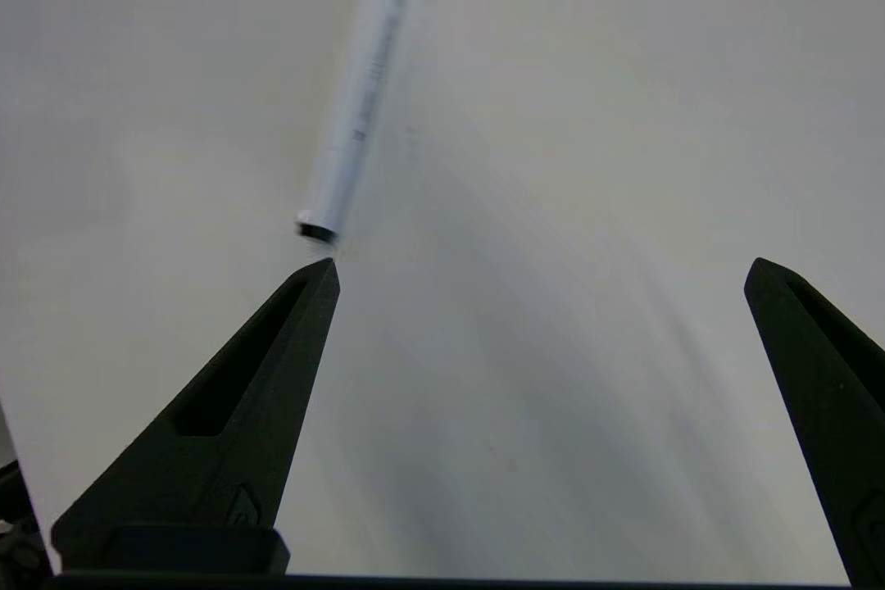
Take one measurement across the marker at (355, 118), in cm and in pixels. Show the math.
Real size ≈ 2.1 cm
Endpoints: (330, 111), (373, 124)
Size in pixels = √((373 - 330)² + (124 - 111)²) = 45 px
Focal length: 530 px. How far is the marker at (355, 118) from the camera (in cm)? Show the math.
Distance from the camera = focal length · real size / size in pixels = 530 · 2.1 / 45 = 24.7 cm
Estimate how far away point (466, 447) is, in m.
0.21
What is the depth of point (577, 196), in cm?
22.5
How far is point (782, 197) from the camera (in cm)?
21.7
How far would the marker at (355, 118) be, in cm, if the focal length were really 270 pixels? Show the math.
Distance from the camera = focal length · real size / size in pixels = 270 · 2.1 / 45 = 12.6 cm
